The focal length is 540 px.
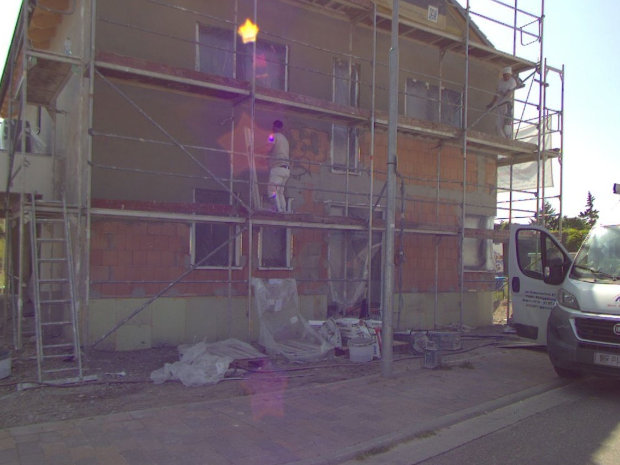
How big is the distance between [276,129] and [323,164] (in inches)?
73.5

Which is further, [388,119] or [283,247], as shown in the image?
[283,247]

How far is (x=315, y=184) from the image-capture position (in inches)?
428

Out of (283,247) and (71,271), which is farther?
(283,247)

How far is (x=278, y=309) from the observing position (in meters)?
10.3

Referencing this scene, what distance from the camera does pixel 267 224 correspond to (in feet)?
33.6

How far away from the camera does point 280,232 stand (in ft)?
34.5

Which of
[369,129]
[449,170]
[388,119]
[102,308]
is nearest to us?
[388,119]

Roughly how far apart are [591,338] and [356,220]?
4.86 m

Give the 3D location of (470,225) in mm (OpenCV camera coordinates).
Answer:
(3485, -144, 12002)

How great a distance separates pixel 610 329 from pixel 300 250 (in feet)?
18.9

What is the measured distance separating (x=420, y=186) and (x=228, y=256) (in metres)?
5.26

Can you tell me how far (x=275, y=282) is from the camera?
988cm

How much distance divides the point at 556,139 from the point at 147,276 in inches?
411

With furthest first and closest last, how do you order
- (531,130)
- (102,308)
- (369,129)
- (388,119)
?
(531,130)
(369,129)
(102,308)
(388,119)

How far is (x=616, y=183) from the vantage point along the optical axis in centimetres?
822

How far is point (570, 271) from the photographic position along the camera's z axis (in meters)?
6.96

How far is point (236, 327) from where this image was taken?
9.80m

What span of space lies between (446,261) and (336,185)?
12.0 feet

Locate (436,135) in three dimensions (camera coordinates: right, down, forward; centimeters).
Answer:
(277, -206, 1214)

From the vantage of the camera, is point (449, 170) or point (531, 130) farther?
point (531, 130)

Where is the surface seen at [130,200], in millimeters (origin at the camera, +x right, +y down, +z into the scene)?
(-2633, -460, 7754)

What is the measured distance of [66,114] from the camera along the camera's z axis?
9.58 metres
